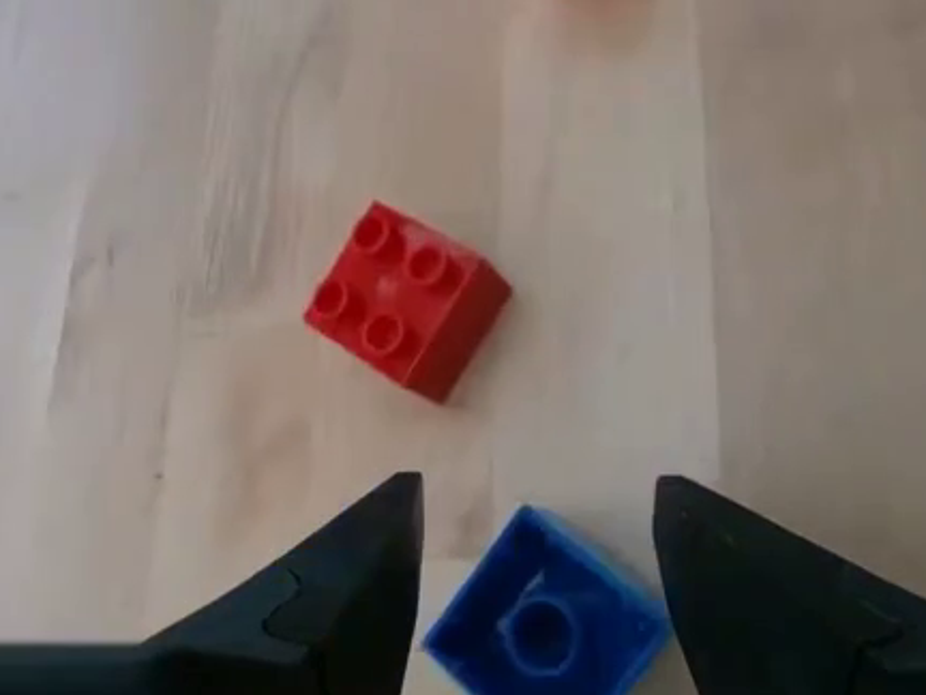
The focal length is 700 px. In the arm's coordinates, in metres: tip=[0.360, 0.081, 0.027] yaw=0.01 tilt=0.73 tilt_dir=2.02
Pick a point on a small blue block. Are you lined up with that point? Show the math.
Small blue block: at (539, 631)
Spot straight below the gripper: (573, 527)
Gap right in the image ≈ -0.007 m
Gap up in the image ≈ -0.019 m
Image right, in the arm's axes = (cos(yaw), sin(yaw)) = (cos(0.01), sin(0.01)) = (1.000, 0.010)
Image up, in the arm's axes = (-sin(yaw), cos(yaw)) = (-0.010, 1.000)
Move = gap right × image right + gap up × image up = -0.007 × (1.000, 0.010) + (-0.019) × (-0.010, 1.000) = (-0.007, -0.019) m
Target = tip + move = (0.360, 0.081) + (-0.007, -0.019) = (0.353, 0.062) m
Length of the move = √((-0.007)² + (-0.019)²) = 0.02025 m
Lined up (within 0.02 m)? 0.02025 ≥ 0.02, so no
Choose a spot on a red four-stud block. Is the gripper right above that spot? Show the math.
Red four-stud block: at (406, 301)
Spot straight below the gripper: (573, 527)
Gap right in the image ≈ -0.032 m
Gap up in the image ≈ 0.046 m
Image right, in the arm's axes = (cos(yaw), sin(yaw)) = (cos(0.01), sin(0.01)) = (1.000, 0.010)
Image up, in the arm's axes = (-sin(yaw), cos(yaw)) = (-0.010, 1.000)
Move = gap right × image right + gap up × image up = -0.032 × (1.000, 0.010) + 0.046 × (-0.010, 1.000) = (-0.032, 0.046) m
Target = tip + move = (0.360, 0.081) + (-0.032, 0.046) = (0.328, 0.127) m
Length of the move = √((-0.032)² + 0.046²) = 0.056 m
Lined up (within 0.02 m)? 0.056 ≥ 0.02, so no
